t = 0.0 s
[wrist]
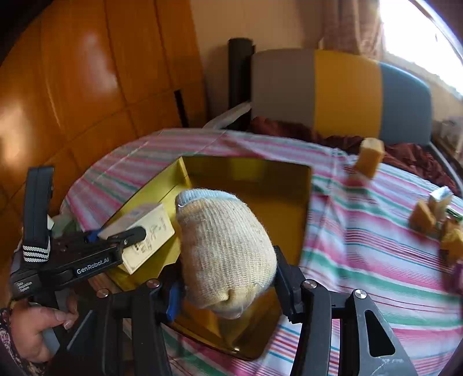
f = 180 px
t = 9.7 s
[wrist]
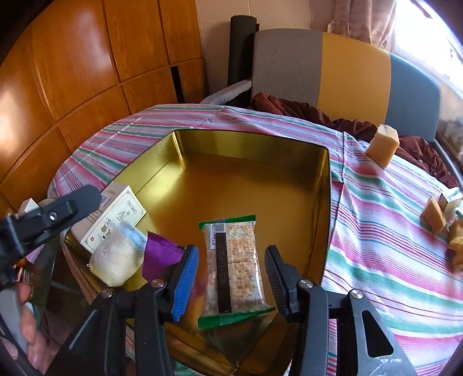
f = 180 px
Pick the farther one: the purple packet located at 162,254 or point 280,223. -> Point 280,223
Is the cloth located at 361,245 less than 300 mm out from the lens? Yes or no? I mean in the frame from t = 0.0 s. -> Yes
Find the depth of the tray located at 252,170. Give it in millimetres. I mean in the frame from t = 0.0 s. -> 326 mm
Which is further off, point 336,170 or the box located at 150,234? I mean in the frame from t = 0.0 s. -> Point 336,170
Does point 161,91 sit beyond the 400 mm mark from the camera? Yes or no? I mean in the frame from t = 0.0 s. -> Yes
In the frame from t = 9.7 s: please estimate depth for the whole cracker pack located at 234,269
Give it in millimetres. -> 141 mm
